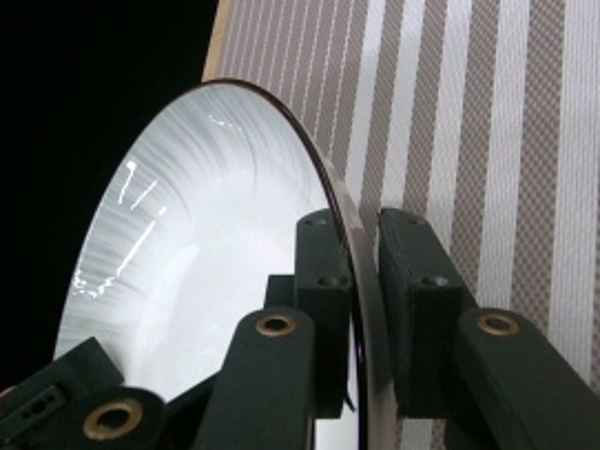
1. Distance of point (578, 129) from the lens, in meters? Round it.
0.13
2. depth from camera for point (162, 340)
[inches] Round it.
8
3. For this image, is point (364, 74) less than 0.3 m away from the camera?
Yep.
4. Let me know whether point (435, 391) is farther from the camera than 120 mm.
Nope.
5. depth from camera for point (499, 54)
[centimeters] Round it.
16
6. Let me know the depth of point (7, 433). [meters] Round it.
0.18
